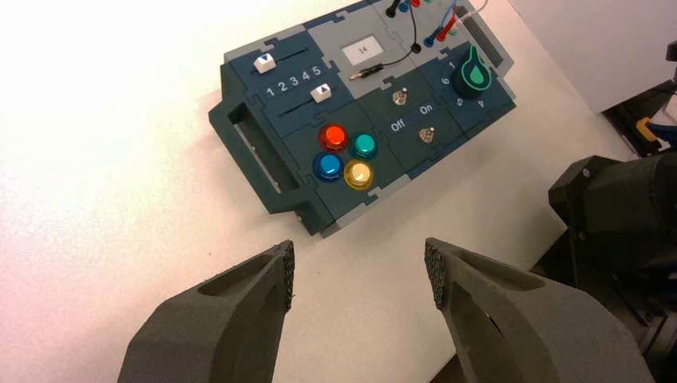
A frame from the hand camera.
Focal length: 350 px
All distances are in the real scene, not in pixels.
**Question:** what is distance between the spot at pixel column 302, row 155 and the spot at pixel column 508, row 151
**Answer:** 354 mm

**Question:** i need the depth for the spot at pixel column 24, row 183
**Answer:** 355 mm

**Question:** Would you say the spot at pixel column 259, row 136 lies more than 200 mm from where the camera is?
**Answer:** yes

**Question:** Estimate the camera's range to the spot at pixel column 302, row 155.
**Answer:** 354 mm

